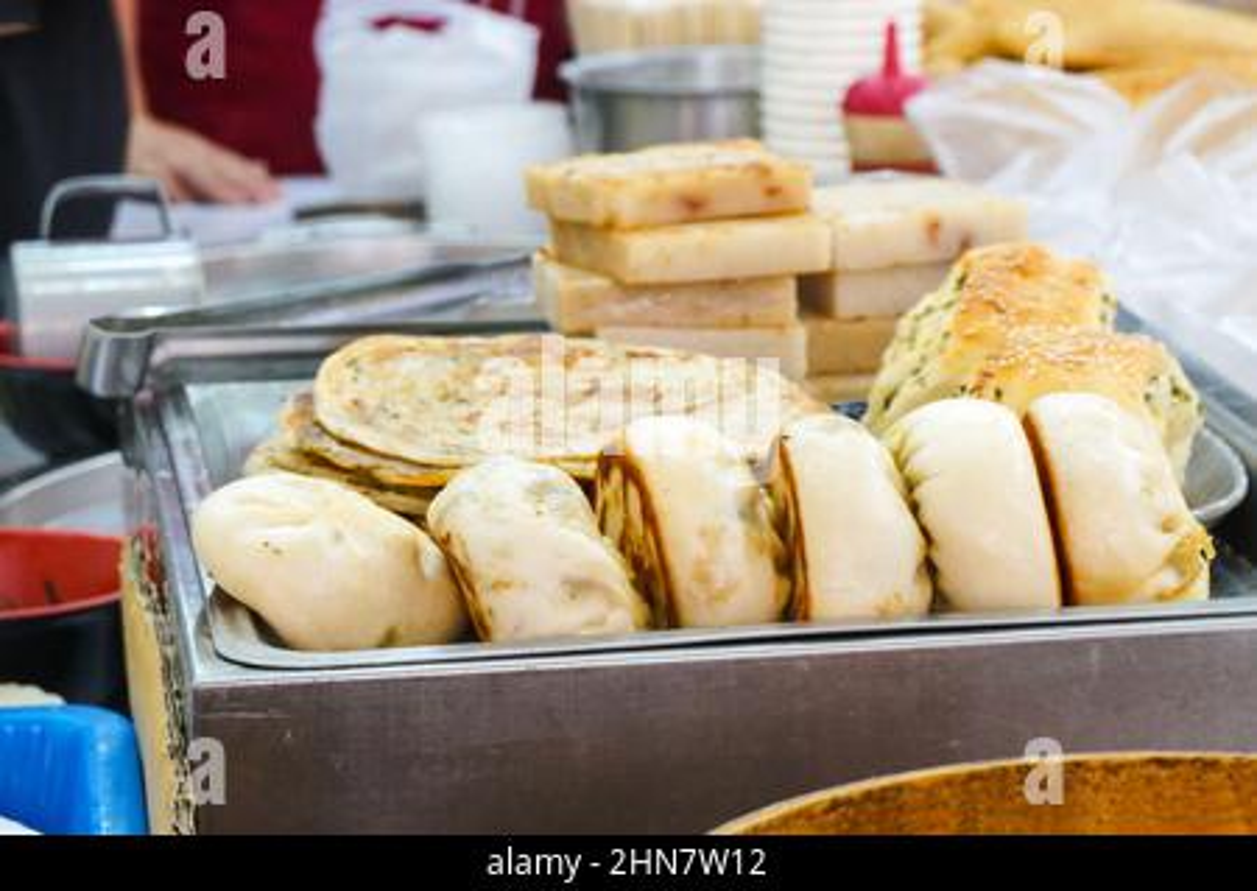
Input: In terms of distance from the camera, by what margin does the white rice cake block at pixel (671,185) exceed the pan-fried bun at pixel (325,565)?
A. 30.4 centimetres
B. 65.4 centimetres
C. 14.1 centimetres
D. 140.7 centimetres
Output: A.
Input: I wonder if the spot at pixel (1085,705) is further away from the camera than the metal pot.
A. No
B. Yes
Output: A.
Input: What's the spatial distance between the pan-fried bun at pixel (325,565) and the golden-brown bun at pixel (981,322)?
A. 45.0 centimetres
B. 28.1 centimetres
C. 71.9 centimetres
D. 115.1 centimetres
Output: B.
Input: How far is the fried flatbread at pixel (532,398) from me, looking through this camera?
A. 295.7 centimetres
B. 61.5 centimetres
C. 175.2 centimetres
D. 103.8 centimetres
Output: D.
Input: If I'm looking through this camera, how far away is the spot at pixel (987,210)?
A. 120.2 centimetres
B. 56.4 centimetres
C. 256.1 centimetres
D. 545.9 centimetres
Output: A.
Input: Report the depth value at the golden-brown bun at pixel (981,322).
A. 102.2 centimetres
B. 59.8 centimetres
Output: A.
Input: How far back from the lens is the spot at pixel (364,632)?
A. 223.9 centimetres
B. 359.6 centimetres
C. 86.8 centimetres
D. 139.4 centimetres
Output: C.
Input: distance from camera to the spot at pixel (328,635)?
A. 43.4 centimetres
B. 86.4 centimetres
Output: B.
